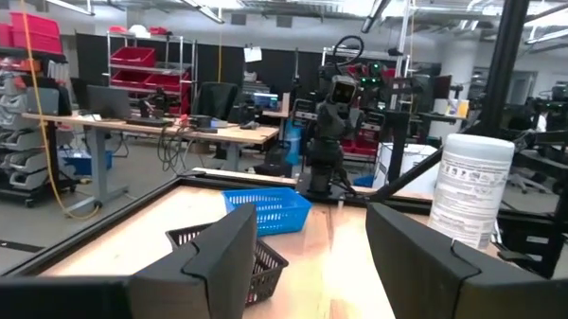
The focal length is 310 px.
- How far are the spot at [395, 259] and the spot at [39, 89] from each other? (in feet) No need to be exact.
- About 10 ft apart.
- How far away from the viewer does the spot at [39, 89] sit? (in feet) No need to be exact.
- Roughly 8 ft.
- 5.5 ft — is the spot at [53, 230] closer than that to the camera?
- No.
- Compare the depth of the spot at [74, 123] and the spot at [395, 259]; which is closer to the camera?
- That would be the spot at [395, 259].
- What distance is there between the spot at [53, 230] and the spot at [434, 278]? (in feet) No need to be exact.
- roughly 9 ft
- I need to know: is the spot at [434, 278] nearer the camera than the spot at [41, 49] is?
- Yes.
